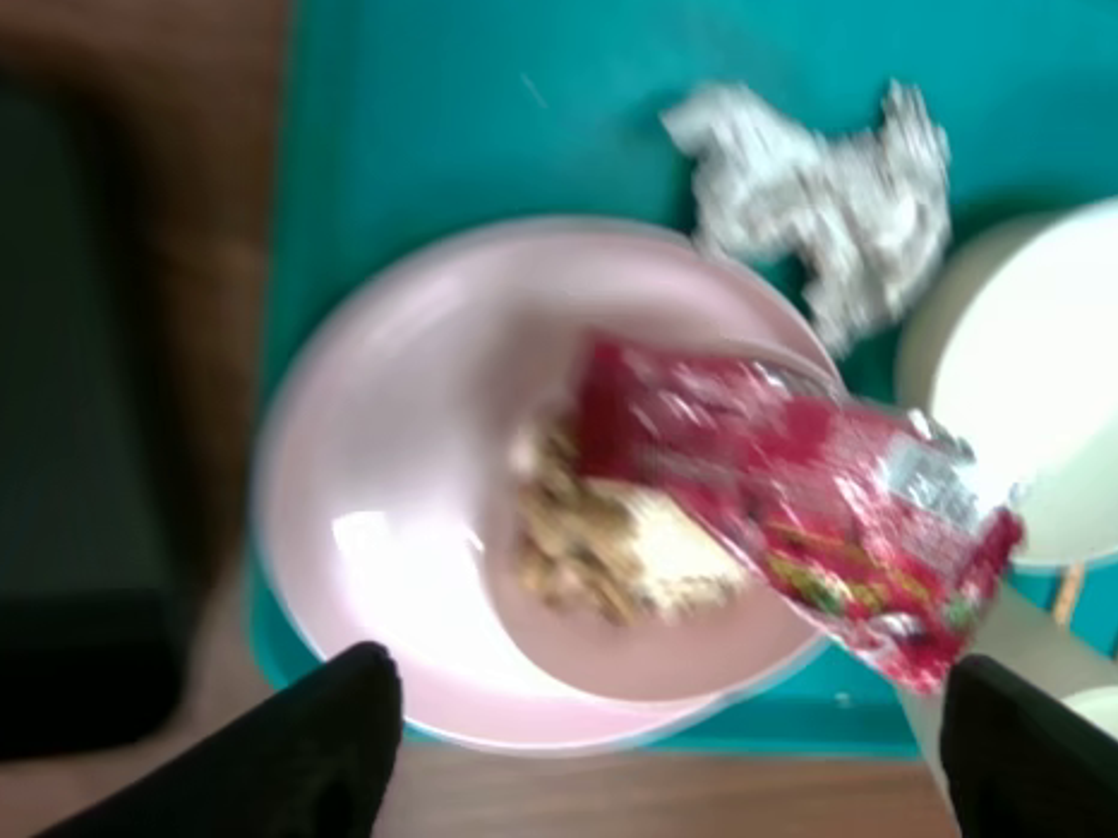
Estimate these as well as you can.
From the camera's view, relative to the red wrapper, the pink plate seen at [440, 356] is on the left.
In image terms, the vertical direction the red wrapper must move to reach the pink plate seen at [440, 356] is up.
